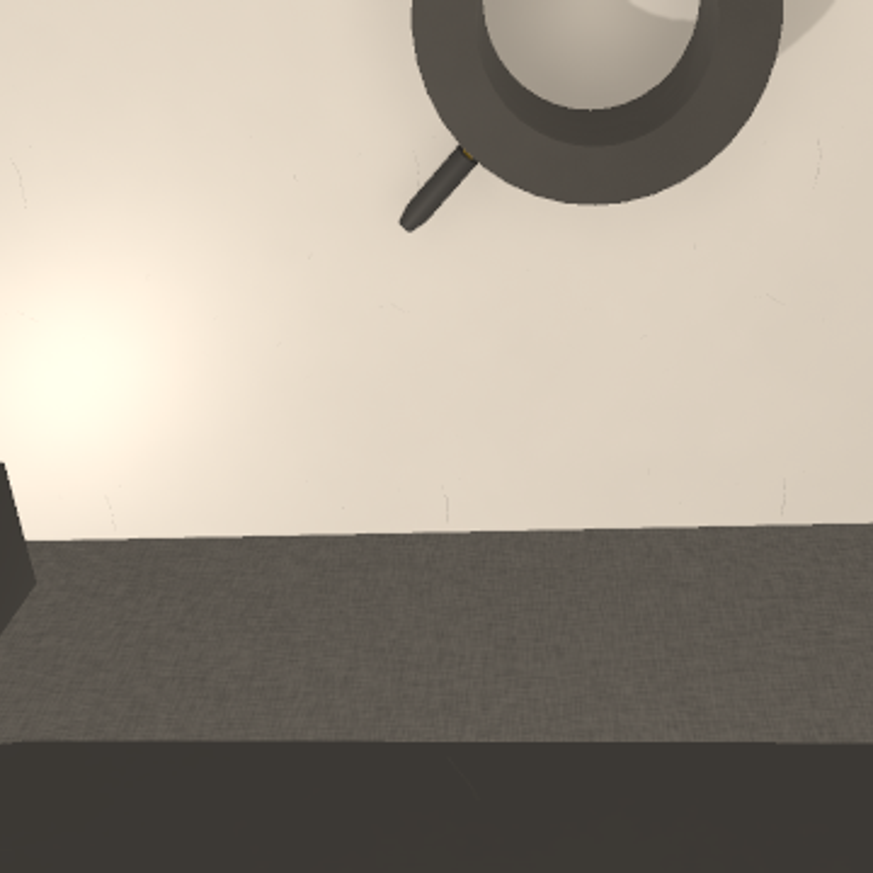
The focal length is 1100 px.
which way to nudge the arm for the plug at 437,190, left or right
left

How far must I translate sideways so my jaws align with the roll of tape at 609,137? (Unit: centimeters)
right by 2.0

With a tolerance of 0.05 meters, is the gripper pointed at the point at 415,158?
No.

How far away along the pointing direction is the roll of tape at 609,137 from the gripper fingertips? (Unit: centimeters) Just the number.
27.9

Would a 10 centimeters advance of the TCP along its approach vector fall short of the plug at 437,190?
Yes.

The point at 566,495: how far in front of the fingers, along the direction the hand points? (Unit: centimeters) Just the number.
32.5

